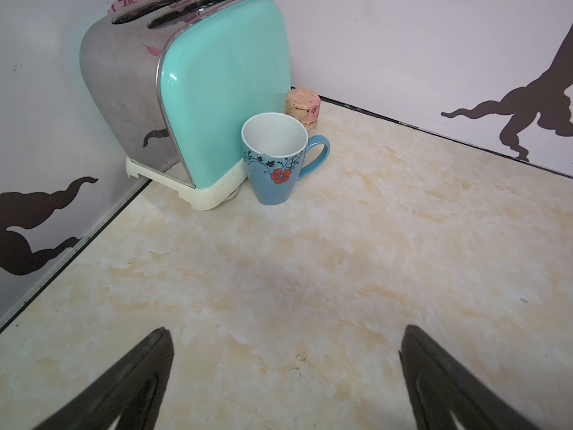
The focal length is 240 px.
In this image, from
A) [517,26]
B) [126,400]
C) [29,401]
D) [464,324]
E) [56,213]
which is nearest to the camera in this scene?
[126,400]

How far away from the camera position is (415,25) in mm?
425

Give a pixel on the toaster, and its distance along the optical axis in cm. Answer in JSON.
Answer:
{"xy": [196, 92], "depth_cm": 24.5}

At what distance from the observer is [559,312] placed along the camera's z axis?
0.311 metres

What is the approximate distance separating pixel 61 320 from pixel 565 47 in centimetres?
78.8

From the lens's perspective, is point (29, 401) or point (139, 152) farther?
point (139, 152)

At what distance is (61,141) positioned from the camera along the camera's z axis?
29.0 centimetres

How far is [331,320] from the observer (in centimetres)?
28.2

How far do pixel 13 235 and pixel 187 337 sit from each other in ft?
0.789

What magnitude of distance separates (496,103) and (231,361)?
61.4 centimetres

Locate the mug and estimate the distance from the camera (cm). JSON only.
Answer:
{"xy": [274, 159], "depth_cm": 27.2}

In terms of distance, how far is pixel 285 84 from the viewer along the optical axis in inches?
15.69

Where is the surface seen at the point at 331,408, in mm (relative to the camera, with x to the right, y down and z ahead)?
(43, 173, 238)

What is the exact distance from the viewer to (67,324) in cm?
25.5

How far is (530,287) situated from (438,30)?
0.411m

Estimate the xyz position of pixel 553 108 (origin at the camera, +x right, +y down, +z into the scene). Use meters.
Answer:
(0.490, -0.183, 0.440)

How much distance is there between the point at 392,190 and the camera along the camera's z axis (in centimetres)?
40.3

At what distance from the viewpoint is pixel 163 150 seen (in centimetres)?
29.1

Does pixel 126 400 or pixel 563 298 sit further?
pixel 563 298
